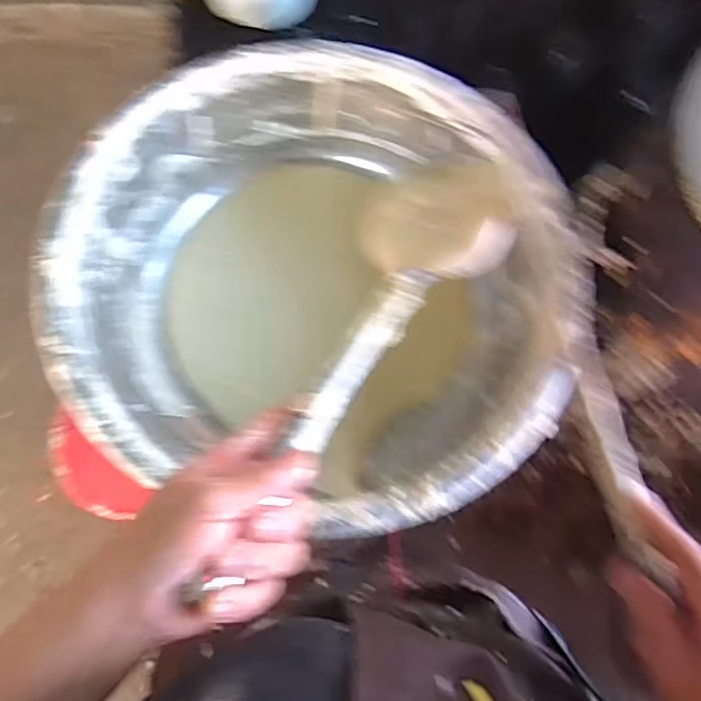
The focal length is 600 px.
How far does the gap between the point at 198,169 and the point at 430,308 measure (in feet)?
1.204

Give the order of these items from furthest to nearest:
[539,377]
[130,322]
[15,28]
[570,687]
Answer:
[15,28]
[130,322]
[539,377]
[570,687]

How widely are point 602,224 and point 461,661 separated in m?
0.530

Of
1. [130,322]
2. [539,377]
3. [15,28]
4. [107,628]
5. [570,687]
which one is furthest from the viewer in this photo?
[15,28]

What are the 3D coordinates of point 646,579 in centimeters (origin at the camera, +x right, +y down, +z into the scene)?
(17.2, 13.3, 36.7)

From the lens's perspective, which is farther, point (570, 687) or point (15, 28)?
point (15, 28)

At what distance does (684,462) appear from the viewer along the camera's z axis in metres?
1.148

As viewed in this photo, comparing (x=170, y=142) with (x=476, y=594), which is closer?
(x=476, y=594)

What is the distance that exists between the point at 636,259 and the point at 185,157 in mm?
568

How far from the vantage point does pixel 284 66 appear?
751 millimetres

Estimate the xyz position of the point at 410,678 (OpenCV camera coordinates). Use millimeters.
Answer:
(26, 143, 272)

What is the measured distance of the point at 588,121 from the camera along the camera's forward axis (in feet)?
3.505

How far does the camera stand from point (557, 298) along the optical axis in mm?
666

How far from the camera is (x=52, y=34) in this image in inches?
59.52

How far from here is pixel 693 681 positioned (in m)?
0.337

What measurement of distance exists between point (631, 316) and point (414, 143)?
35.1 centimetres

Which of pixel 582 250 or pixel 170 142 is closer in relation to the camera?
pixel 582 250

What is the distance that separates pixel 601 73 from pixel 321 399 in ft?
3.116

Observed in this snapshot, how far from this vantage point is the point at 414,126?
31.42 inches

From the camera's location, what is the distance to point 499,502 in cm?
135.8

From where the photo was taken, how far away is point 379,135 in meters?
0.820

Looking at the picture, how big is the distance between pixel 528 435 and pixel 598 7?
0.781 metres

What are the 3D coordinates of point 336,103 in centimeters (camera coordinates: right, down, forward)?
(-1.9, -33.9, 81.0)
